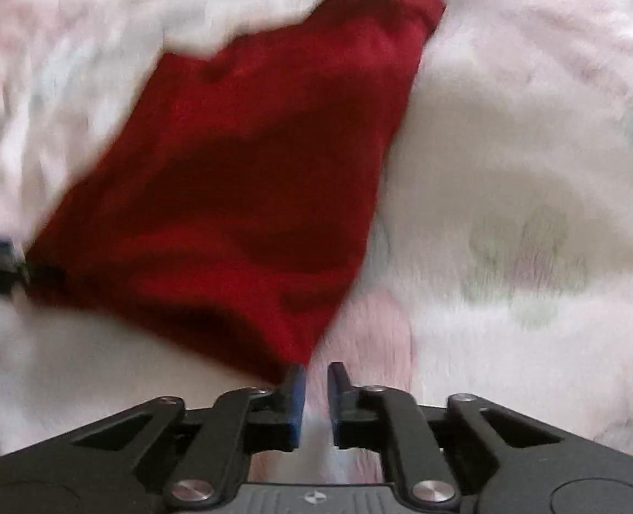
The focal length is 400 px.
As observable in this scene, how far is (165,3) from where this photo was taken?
494 millimetres

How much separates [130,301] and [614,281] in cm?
25.2

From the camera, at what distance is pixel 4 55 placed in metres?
0.423

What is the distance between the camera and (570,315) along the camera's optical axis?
0.504ft

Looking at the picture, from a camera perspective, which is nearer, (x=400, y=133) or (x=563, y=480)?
(x=563, y=480)

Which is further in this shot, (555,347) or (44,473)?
(555,347)

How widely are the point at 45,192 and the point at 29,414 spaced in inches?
8.36

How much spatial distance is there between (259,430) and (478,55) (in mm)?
294

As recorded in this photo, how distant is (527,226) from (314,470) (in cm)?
15.0

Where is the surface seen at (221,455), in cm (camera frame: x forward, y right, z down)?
(6.5, -1.7, 3.5)

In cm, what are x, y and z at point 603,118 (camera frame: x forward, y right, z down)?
(19.8, 18.2, -9.0)

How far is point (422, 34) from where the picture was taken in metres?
0.274

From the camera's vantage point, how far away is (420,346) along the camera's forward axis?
0.169 m

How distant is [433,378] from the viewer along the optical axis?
159mm

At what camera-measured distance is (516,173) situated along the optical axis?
19.6 centimetres

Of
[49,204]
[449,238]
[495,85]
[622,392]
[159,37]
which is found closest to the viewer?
[622,392]

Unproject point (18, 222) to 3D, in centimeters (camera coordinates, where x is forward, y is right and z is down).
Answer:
(29.5, -27.2, -3.5)

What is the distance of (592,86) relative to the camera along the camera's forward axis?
0.217m

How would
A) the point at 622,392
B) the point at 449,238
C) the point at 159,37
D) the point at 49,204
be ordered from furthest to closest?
the point at 159,37 → the point at 49,204 → the point at 449,238 → the point at 622,392

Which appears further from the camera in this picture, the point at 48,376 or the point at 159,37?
the point at 159,37

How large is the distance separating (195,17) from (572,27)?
42.5 cm

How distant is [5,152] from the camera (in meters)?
0.372

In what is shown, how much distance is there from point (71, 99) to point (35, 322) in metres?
0.326
